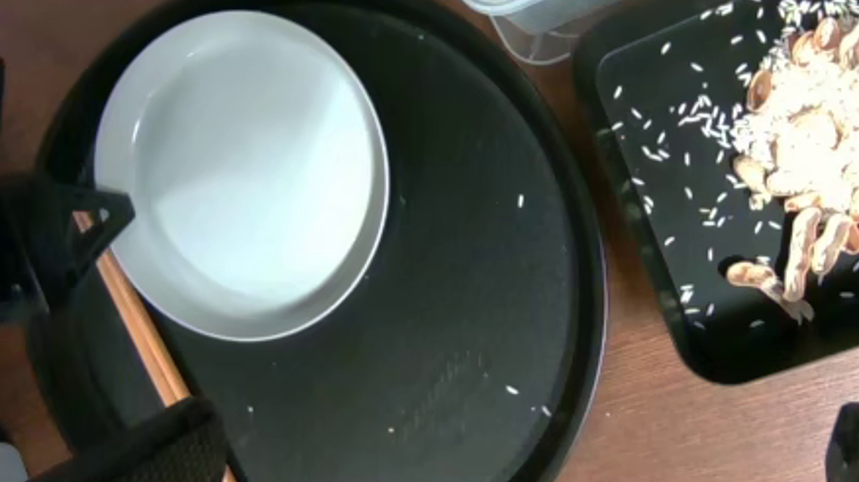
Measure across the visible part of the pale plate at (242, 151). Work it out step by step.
Real span ≈ 19.1 cm
Opposite edges: (206, 17), (281, 335)
Span in the image = √((281 − 206)² + (335 − 17)²) = 327 px
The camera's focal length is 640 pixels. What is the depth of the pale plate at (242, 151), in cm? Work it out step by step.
Distance from the camera = focal length × real span ÷ span in the image = 640 × 19.1 ÷ 327 = 37.4 cm
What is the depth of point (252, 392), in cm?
38.7
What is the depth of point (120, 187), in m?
0.391
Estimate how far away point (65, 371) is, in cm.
40.7
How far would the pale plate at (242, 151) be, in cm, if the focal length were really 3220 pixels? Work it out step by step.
Distance from the camera = focal length × real span ÷ span in the image = 3220 × 19.1 ÷ 327 = 188.1 cm
